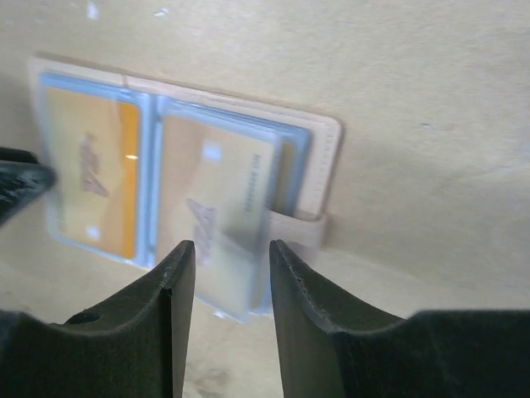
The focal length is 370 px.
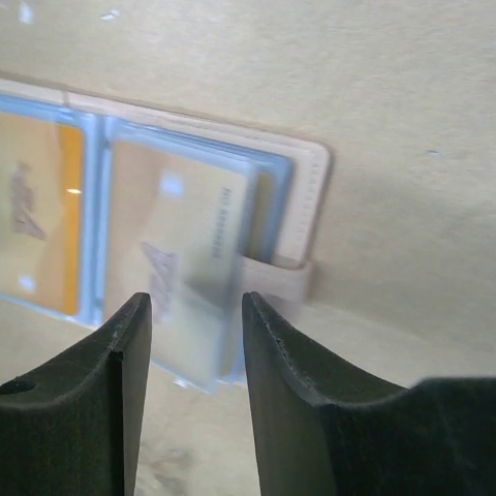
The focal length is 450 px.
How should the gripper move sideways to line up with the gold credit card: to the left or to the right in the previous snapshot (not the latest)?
Left

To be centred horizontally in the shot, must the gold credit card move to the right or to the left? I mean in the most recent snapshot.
Right

